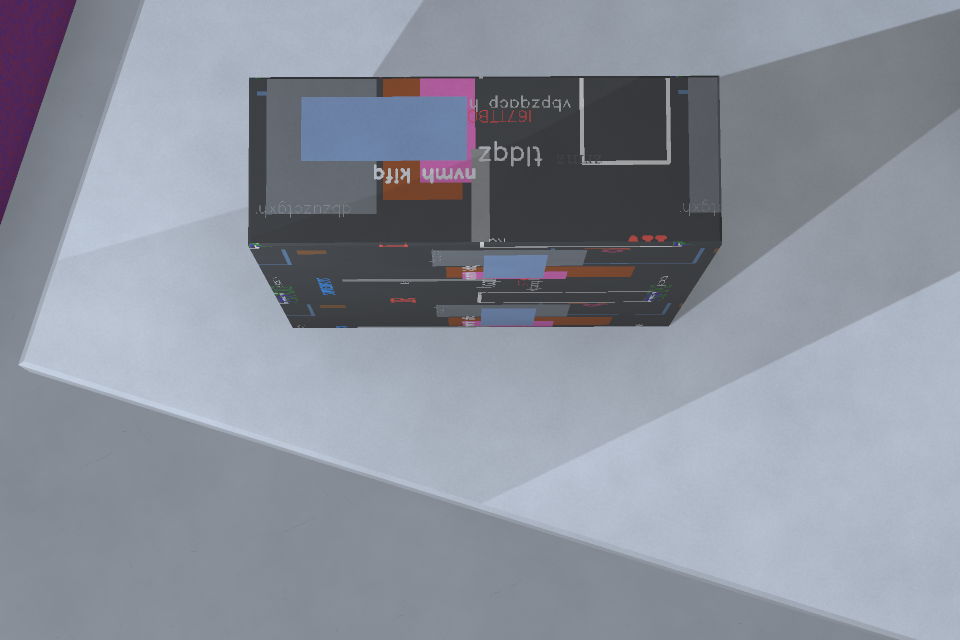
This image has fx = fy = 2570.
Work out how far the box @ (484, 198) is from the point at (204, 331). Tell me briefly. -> Roughly 24.0 centimeters in a straight line.
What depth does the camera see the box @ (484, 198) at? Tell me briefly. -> 80.4 centimeters or so.
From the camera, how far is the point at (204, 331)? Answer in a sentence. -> Its depth is about 101.3 centimeters.
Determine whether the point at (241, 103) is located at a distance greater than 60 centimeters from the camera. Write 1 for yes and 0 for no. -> 1
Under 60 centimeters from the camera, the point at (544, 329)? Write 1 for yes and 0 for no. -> 0
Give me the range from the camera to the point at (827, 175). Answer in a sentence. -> I'd say 102.2 centimeters.
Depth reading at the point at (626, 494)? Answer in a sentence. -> I'd say 100.6 centimeters.
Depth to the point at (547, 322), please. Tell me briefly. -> Looks like 99.9 centimeters.
